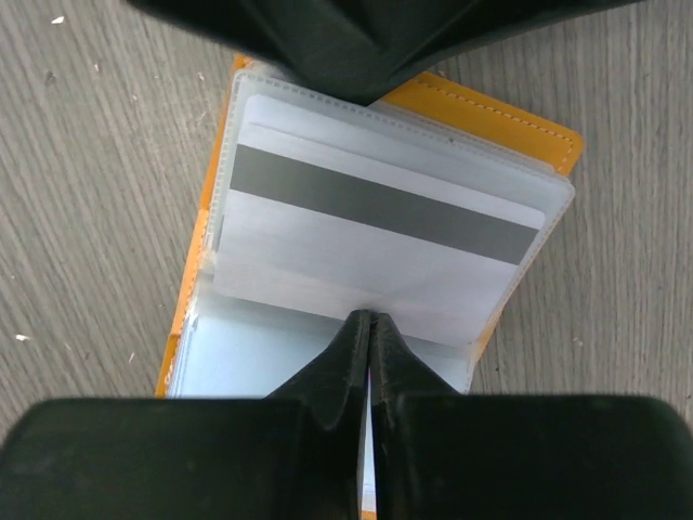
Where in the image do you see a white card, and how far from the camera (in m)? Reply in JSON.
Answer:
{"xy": [356, 239], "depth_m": 0.136}

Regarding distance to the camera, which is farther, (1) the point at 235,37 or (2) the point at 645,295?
(2) the point at 645,295

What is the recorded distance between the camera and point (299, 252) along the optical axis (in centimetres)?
13.8

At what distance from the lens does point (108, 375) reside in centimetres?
15.9

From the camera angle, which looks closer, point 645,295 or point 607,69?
point 607,69

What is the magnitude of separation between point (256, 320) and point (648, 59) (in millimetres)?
145

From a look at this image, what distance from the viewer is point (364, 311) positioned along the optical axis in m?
0.14

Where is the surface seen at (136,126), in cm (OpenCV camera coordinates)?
(-5.9, -3.7, 13.5)

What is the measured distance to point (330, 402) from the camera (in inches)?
3.05

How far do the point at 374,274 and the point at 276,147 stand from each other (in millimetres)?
47

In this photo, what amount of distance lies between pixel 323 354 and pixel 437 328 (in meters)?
0.06

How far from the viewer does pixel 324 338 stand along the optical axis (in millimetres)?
151

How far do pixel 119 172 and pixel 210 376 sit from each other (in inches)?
2.63

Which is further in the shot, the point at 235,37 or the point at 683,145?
the point at 683,145

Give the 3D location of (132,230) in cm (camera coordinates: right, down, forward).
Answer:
(-6.4, -0.9, 14.5)

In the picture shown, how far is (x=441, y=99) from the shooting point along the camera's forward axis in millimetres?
132

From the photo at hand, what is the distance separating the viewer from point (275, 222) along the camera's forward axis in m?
0.13

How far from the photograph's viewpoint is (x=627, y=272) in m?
0.16
